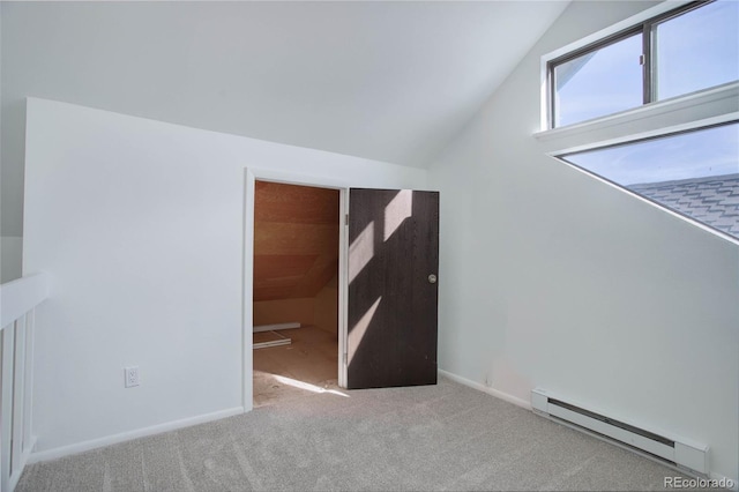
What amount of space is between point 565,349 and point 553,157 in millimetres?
1359

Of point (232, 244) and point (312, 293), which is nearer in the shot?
point (232, 244)

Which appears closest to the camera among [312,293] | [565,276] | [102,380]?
[102,380]

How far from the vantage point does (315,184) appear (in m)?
2.98

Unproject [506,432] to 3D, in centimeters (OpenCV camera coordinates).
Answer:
(88, 121, 236)

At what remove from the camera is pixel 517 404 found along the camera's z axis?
2773 millimetres

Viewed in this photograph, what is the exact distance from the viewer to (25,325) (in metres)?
1.87

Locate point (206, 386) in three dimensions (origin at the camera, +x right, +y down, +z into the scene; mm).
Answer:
(-1114, 957, 2484)

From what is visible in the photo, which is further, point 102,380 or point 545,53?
point 545,53

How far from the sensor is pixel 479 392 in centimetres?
304

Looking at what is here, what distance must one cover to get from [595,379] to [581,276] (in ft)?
2.20

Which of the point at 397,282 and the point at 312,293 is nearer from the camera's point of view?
the point at 397,282

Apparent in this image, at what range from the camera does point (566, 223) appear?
8.31 feet

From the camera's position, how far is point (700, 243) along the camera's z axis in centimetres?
196

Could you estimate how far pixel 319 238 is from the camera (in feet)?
15.2

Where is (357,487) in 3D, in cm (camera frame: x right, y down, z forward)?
(-6, 119, 179)

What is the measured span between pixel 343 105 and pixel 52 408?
2578 mm

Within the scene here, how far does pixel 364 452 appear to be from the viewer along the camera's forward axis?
210cm

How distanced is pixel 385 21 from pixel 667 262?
7.16 ft

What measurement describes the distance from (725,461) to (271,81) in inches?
130

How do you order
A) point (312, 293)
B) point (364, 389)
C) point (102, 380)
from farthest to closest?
point (312, 293)
point (364, 389)
point (102, 380)

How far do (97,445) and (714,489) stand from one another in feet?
10.9

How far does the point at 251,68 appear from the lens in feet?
7.34
